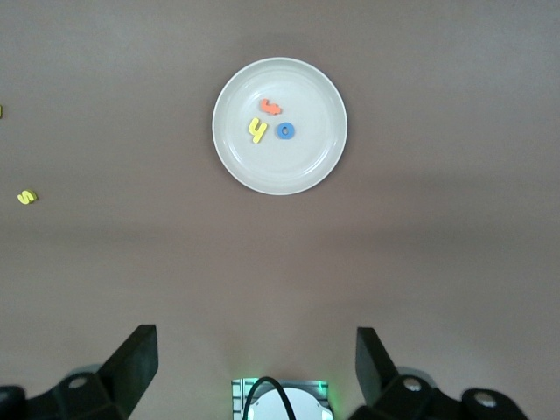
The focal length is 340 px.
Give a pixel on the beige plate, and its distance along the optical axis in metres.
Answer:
(236, 157), 0.526 metres

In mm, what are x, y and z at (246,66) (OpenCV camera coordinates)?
(-52, -212, 492)

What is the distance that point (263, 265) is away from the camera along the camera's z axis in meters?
0.598

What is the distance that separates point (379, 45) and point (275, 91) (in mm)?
162

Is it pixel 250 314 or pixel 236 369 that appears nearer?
pixel 250 314

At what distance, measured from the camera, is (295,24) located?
1.554 feet

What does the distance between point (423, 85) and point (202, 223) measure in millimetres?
409

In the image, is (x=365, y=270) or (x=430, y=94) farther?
(x=365, y=270)

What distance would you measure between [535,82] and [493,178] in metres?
0.147

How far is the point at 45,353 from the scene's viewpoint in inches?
26.37

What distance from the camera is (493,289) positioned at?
1.987ft

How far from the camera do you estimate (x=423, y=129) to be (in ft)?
1.699

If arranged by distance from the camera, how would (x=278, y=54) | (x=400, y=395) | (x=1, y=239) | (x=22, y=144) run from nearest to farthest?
(x=400, y=395) < (x=278, y=54) < (x=22, y=144) < (x=1, y=239)

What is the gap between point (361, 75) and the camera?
1.621 feet

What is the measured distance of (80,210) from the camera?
0.570 m

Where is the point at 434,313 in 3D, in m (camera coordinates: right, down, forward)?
(0.282, 0.190, 0.624)

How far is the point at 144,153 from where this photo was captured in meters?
0.536

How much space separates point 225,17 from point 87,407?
50.0 centimetres
